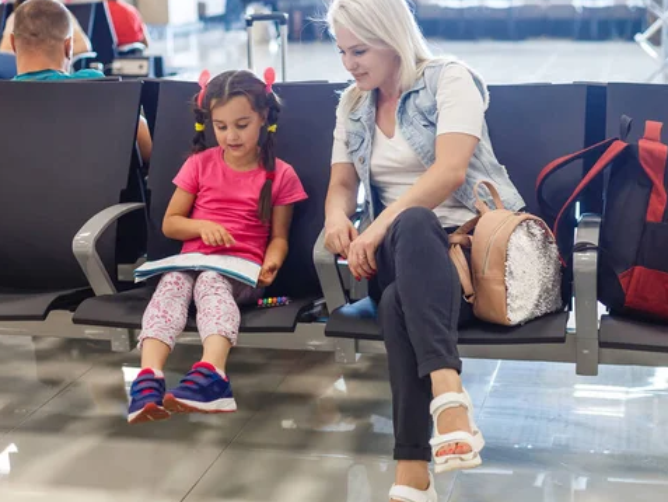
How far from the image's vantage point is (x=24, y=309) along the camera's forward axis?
2.64 metres

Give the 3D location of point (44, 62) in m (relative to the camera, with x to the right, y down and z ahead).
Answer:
(-0.88, -0.57, 3.40)

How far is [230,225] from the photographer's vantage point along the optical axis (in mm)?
2798

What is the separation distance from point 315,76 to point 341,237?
816cm

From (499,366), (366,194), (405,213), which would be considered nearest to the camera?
(405,213)

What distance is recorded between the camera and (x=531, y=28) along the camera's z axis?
1662 centimetres

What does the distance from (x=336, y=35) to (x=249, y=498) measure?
104 cm

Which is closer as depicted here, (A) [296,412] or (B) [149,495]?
(B) [149,495]

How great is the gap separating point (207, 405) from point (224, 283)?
0.39 metres

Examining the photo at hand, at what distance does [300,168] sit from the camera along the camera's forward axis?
116 inches

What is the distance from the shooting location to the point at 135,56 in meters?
7.15

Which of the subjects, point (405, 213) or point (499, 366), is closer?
point (405, 213)

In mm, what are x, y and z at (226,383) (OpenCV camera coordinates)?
(-229, 282, 2373)

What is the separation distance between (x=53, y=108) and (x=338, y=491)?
4.72ft

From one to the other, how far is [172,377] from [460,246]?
3.70ft

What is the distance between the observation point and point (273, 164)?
2.85 metres

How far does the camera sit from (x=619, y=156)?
249 centimetres

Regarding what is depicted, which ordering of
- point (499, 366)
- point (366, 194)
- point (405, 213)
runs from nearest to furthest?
point (405, 213), point (366, 194), point (499, 366)

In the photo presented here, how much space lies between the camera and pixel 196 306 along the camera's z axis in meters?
2.61

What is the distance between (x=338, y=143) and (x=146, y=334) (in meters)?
0.66

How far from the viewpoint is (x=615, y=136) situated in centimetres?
272

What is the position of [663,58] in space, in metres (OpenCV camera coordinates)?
(2.69, -1.58, 9.02)
